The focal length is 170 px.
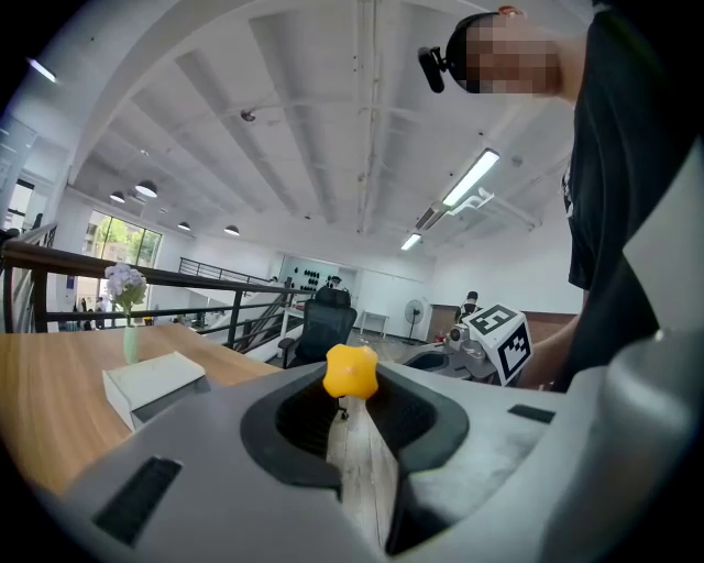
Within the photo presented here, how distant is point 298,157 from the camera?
2.98 m

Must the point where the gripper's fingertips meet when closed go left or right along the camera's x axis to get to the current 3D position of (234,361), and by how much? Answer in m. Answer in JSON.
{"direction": "left", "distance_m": 0.505}

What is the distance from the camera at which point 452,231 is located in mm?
3717

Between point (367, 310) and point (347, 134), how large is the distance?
4.81 metres

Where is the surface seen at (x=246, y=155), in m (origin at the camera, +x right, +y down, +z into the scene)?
(-2.323, -2.800, 2.781)

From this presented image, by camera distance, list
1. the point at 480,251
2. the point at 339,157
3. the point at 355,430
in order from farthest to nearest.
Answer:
the point at 480,251, the point at 339,157, the point at 355,430

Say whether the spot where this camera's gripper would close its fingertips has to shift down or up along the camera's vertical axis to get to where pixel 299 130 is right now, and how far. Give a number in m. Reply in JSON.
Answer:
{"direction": "up", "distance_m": 2.653}

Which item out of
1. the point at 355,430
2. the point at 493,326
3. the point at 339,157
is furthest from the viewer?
the point at 339,157

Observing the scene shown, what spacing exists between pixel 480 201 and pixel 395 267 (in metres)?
3.82

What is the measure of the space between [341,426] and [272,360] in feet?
4.42

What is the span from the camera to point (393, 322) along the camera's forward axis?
215.97 inches

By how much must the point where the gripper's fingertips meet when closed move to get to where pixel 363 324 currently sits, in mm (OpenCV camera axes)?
(361, 1378, 5369)

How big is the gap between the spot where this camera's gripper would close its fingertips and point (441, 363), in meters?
0.16

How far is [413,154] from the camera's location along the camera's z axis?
2212 mm

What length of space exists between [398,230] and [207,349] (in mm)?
5283

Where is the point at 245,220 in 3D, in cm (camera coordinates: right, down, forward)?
(-422.4, -246.1, 573.8)

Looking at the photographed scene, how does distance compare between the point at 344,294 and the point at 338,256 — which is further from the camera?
the point at 338,256

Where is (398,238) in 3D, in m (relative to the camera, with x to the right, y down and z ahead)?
(1.612, -1.550, 5.600)

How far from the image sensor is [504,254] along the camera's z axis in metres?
2.65

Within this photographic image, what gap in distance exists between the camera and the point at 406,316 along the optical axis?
543.4 cm

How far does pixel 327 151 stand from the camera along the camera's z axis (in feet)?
8.87

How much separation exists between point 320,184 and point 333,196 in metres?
0.53

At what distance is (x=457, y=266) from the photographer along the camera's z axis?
4332 millimetres

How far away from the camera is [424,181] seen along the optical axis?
2743 millimetres

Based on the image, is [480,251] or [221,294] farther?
[221,294]

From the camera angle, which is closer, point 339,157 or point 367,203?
point 339,157

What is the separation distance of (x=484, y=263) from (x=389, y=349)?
310.0 cm
